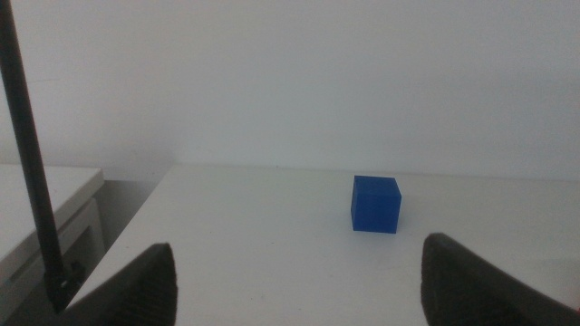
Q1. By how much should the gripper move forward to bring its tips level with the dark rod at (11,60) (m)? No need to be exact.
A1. 0.29 meters

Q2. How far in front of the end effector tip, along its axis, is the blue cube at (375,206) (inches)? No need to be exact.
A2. 13 inches

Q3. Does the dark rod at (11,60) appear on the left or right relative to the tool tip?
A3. Left

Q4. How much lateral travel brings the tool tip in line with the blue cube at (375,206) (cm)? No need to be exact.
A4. 10 centimeters right

